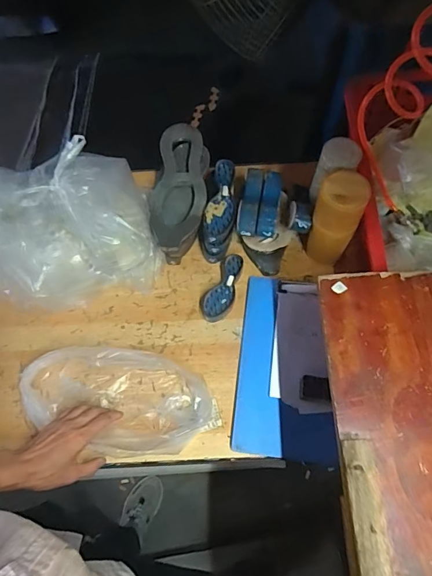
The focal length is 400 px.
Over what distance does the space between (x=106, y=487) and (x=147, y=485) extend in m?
0.135

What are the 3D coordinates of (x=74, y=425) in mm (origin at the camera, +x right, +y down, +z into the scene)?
(-209, 203, 590)

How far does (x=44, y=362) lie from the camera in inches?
26.91

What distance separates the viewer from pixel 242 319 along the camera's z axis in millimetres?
757

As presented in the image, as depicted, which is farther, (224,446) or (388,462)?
(224,446)

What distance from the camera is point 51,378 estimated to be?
0.717 meters

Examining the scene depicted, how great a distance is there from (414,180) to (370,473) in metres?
0.493

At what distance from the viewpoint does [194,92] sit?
172.8 cm

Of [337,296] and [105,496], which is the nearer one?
[337,296]

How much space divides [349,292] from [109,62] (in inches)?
63.13

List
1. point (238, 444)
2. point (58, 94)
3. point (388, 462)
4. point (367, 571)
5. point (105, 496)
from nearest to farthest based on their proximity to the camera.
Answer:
point (367, 571), point (388, 462), point (238, 444), point (105, 496), point (58, 94)

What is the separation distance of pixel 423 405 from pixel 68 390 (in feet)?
1.849

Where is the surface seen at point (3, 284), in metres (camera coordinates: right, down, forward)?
(-0.380, -0.006, 0.717)

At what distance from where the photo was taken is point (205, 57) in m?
1.655

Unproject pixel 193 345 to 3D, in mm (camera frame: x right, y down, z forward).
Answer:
(-41, 106, 739)

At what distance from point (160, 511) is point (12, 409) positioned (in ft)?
2.494

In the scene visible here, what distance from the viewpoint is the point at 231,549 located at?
1.171 m

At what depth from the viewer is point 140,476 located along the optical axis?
4.224 feet

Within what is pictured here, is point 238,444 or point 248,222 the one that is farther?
point 248,222

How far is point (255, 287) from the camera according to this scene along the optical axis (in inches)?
29.86

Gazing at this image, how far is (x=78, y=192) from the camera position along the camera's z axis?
2.167ft

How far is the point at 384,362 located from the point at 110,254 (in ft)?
1.594

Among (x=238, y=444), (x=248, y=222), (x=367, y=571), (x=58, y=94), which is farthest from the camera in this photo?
(x=58, y=94)
